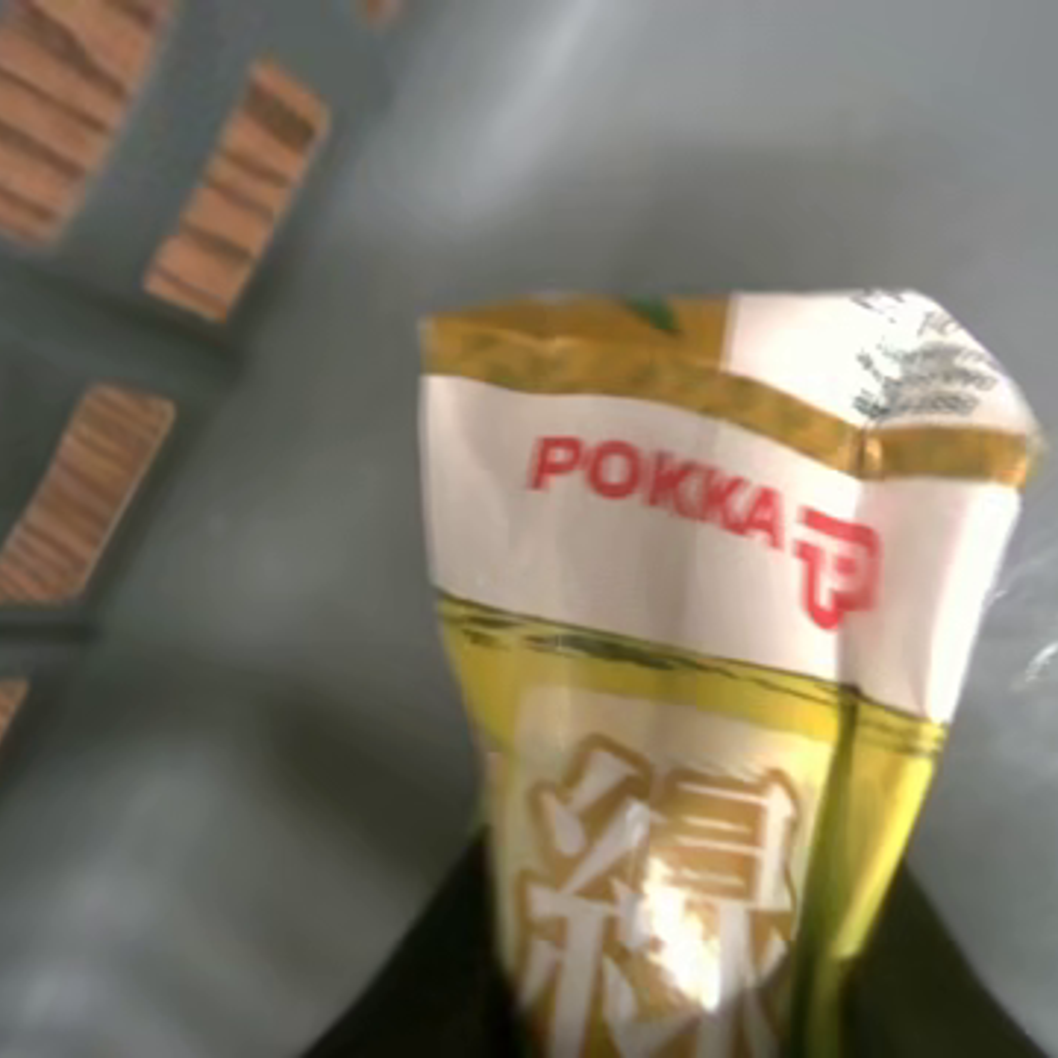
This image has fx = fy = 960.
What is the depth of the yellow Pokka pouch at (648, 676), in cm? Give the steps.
True size ≈ 3.7 cm
Endpoints: (460, 680), (963, 671)
Apparent size = √((963 - 460)² + (680 - 671)²) = 503 px
Depth = focal length × true size / apparent size = 960 × 3.7 / 503 = 7.1 cm
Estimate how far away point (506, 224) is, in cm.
11.9
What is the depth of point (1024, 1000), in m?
0.109
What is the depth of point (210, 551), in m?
0.113
